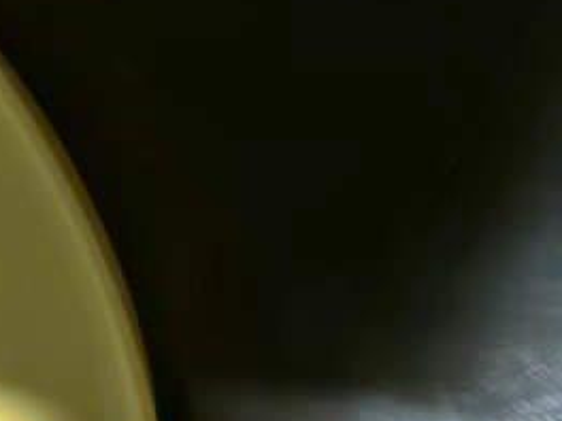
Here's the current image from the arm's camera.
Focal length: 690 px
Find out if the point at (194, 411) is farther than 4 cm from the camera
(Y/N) Y
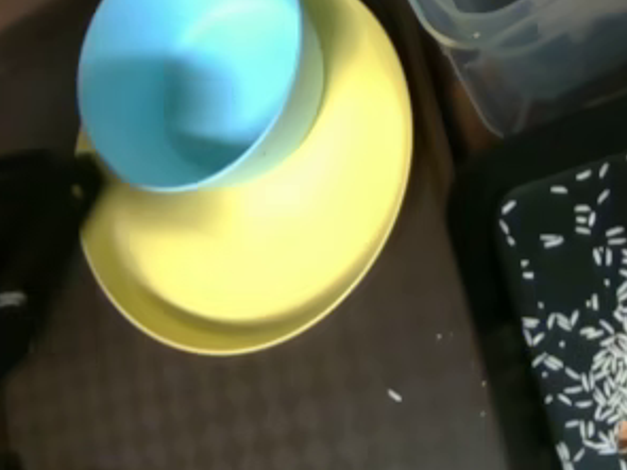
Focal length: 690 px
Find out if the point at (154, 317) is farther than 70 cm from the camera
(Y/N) N
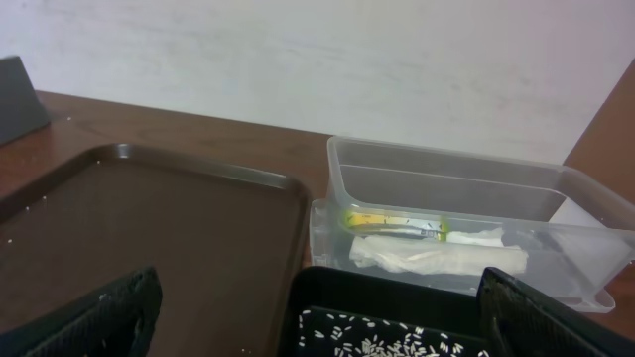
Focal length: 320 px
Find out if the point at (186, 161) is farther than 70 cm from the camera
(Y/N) N
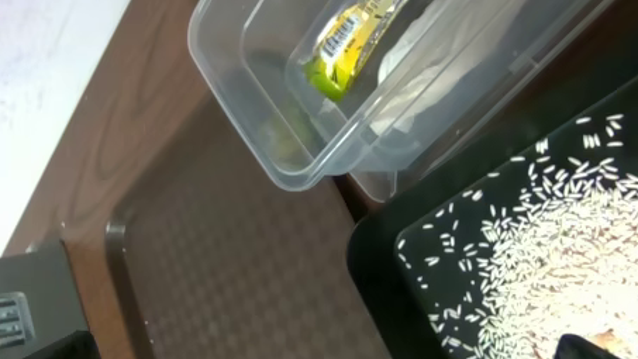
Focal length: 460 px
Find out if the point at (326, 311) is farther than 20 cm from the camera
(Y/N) Y
